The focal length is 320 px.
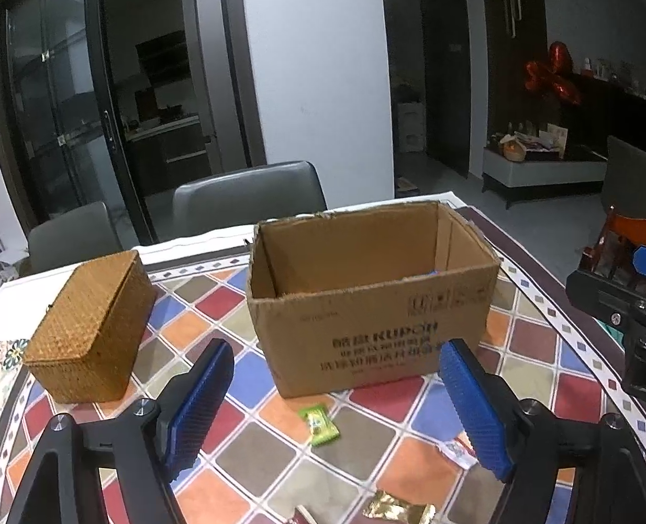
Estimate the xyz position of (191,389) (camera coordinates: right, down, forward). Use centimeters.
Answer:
(-4.1, 3.9, 8.8)

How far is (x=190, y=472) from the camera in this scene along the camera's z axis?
267 mm

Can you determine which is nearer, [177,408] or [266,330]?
[177,408]

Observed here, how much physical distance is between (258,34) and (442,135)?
249.1 cm

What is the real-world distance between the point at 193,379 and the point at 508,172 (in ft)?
8.009

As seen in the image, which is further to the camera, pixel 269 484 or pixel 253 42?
pixel 253 42

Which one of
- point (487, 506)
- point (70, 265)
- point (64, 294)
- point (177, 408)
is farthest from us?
point (70, 265)

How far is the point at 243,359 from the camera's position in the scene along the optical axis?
399 mm

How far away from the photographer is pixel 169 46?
2549 mm

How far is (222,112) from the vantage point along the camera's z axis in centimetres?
137.4

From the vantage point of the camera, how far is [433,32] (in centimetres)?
250.6

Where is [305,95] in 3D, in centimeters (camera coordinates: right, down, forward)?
(-8.0, -71.0, 124.3)

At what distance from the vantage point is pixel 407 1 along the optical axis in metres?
2.550

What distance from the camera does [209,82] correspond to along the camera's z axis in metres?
1.316

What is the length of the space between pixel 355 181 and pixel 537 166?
153.0cm

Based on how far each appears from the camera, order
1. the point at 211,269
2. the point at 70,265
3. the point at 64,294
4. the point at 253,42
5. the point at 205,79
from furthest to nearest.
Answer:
the point at 205,79, the point at 253,42, the point at 70,265, the point at 211,269, the point at 64,294

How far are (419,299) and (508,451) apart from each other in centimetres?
20.9

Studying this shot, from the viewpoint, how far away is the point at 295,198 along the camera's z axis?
0.744 meters

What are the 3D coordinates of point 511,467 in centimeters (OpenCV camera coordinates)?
(4.7, 5.2, 5.9)

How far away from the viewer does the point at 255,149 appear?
4.408ft

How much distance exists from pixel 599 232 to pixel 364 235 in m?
2.424

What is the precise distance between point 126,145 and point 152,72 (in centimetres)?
224.4

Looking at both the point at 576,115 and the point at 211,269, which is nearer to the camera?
the point at 211,269
